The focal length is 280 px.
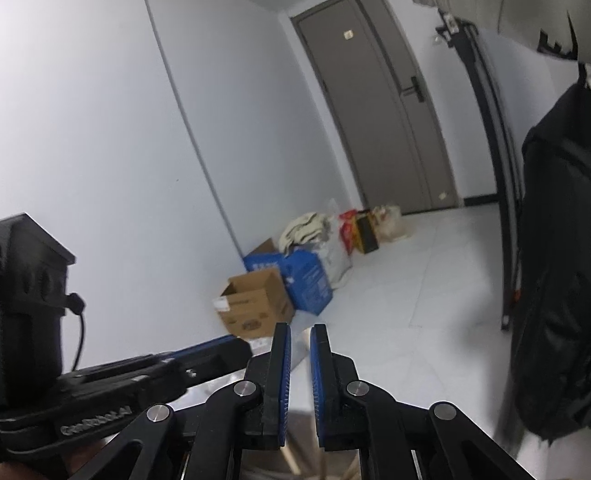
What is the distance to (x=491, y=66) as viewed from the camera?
2.584 ft

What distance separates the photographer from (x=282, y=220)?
1.676 metres

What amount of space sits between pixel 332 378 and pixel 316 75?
2.521 m

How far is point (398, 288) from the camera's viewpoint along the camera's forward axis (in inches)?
51.80

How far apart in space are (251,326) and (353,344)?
41.8cm

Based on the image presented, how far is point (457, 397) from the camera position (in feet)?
2.080

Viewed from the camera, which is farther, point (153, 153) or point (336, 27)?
point (336, 27)

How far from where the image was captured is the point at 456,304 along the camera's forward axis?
1.019 meters

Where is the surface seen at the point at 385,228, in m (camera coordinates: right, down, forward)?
(0.609, -0.084, 1.850)

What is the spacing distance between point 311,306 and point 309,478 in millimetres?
1190

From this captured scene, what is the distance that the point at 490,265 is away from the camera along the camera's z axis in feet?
3.772

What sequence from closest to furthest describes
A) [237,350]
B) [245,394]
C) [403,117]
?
[245,394], [237,350], [403,117]

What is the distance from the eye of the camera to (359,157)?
2321 millimetres

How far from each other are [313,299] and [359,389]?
1274 mm

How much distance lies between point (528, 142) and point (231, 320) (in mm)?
1117

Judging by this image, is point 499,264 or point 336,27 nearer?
point 499,264

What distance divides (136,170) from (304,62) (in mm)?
1836

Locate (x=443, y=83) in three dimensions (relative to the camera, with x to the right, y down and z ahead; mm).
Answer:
(1087, -1186, 1658)

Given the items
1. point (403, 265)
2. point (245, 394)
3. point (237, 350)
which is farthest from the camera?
point (403, 265)

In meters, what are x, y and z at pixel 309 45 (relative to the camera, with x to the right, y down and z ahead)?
(0.118, -1.709, 2.047)

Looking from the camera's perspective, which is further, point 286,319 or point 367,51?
point 367,51

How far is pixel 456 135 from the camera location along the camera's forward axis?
1.790m

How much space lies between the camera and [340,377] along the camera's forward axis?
0.083 m
